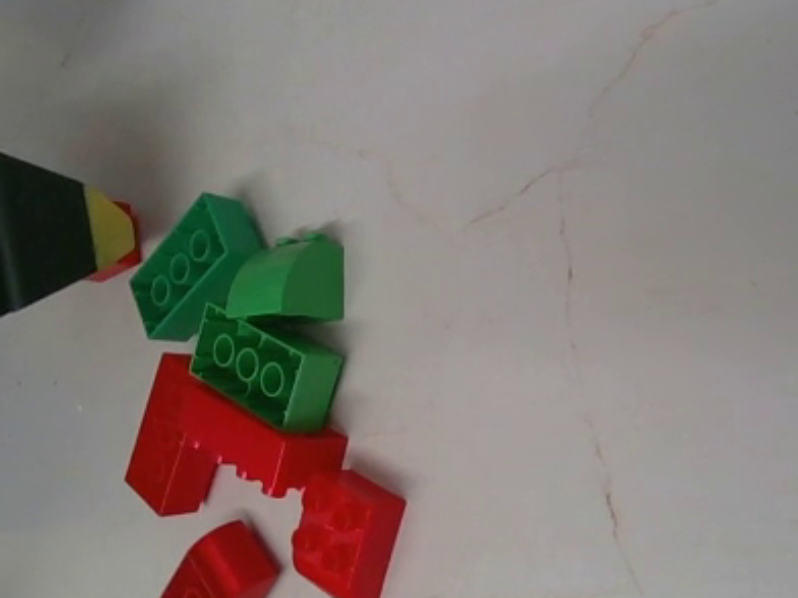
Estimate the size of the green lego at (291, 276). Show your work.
Physical size ≈ 3.9 cm
Opposite edges: (237, 276), (343, 276)
Apparent size = 343 - 237 = 106 px
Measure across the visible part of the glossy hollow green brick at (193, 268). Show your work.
Physical size ≈ 7.0 cm
Opposite edges: (144, 327), (246, 207)
Apparent size = √((246 - 144)² + (327 - 207)²) = 157 px
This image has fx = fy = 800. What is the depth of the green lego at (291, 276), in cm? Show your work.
Distance = focal length · physical size / apparent size = 800 · 3.9 / 106 = 29.4 cm
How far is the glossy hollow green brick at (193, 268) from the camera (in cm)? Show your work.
Distance = focal length · physical size / apparent size = 800 · 7.0 / 157 = 35.7 cm
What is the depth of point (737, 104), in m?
0.225
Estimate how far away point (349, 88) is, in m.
0.311
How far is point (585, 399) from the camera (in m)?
0.251
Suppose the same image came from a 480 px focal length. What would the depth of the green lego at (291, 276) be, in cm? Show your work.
Distance = focal length · physical size / apparent size = 480 · 3.9 / 106 = 17.7 cm
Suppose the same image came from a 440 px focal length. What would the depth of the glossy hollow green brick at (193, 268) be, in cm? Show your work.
Distance = focal length · physical size / apparent size = 440 · 7.0 / 157 = 19.6 cm
